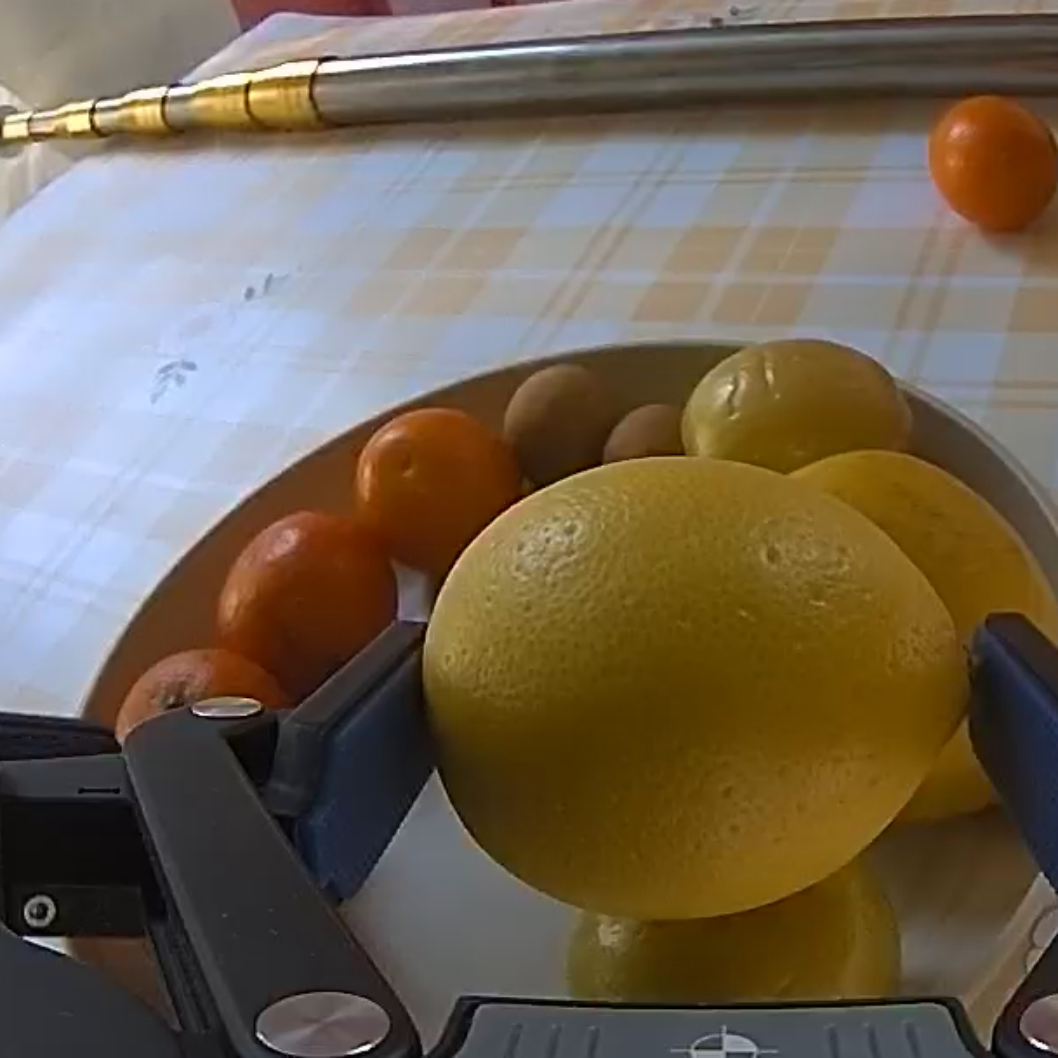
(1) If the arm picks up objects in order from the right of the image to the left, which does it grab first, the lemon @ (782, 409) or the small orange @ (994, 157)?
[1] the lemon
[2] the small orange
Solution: [2]
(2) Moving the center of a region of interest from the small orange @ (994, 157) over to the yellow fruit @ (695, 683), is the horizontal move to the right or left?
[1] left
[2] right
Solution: [1]
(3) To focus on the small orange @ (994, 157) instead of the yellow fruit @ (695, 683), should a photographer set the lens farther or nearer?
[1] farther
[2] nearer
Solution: [1]
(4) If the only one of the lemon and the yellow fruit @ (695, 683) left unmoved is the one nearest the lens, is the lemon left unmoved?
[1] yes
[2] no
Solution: [2]
